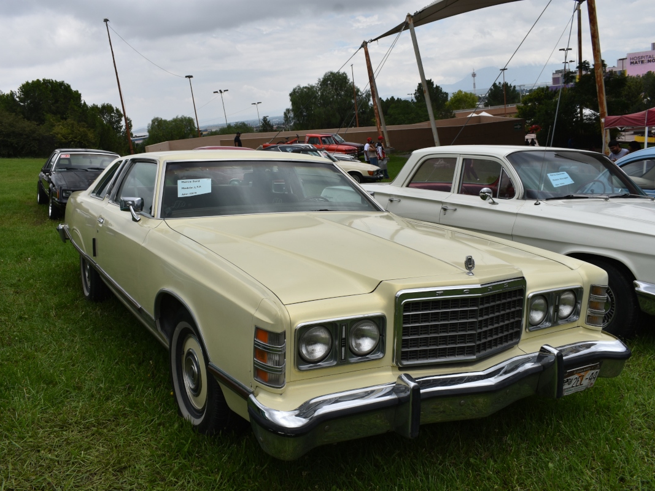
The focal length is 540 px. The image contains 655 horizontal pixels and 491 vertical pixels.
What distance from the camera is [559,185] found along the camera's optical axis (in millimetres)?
4995

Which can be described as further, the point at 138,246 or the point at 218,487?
the point at 138,246

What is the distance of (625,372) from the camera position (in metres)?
3.67

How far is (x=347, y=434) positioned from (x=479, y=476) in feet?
2.73

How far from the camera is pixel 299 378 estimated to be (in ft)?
7.22

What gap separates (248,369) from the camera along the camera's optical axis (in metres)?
2.21

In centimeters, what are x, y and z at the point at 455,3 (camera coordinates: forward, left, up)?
(1311, -305, 578)

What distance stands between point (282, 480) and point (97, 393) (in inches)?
60.1

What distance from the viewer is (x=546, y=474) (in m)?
2.58

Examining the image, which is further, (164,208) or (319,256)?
(164,208)

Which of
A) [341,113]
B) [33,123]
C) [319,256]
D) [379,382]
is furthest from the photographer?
[341,113]

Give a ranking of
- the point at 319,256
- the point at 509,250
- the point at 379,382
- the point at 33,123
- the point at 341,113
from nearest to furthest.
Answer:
1. the point at 379,382
2. the point at 319,256
3. the point at 509,250
4. the point at 33,123
5. the point at 341,113

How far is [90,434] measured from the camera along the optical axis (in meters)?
2.97

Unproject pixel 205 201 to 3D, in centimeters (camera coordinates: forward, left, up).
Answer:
(362, 82, 30)

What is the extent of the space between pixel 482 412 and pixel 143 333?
9.75 ft

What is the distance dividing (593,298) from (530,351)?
0.58 metres

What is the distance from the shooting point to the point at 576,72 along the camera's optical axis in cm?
2459

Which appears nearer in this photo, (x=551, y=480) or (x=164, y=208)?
(x=551, y=480)

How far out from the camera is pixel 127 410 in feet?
10.6

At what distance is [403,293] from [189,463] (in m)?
1.38

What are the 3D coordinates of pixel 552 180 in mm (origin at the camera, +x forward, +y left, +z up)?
(5018, -2051, 590)

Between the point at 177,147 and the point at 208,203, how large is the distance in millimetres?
42414

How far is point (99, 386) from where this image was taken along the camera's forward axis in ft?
11.4
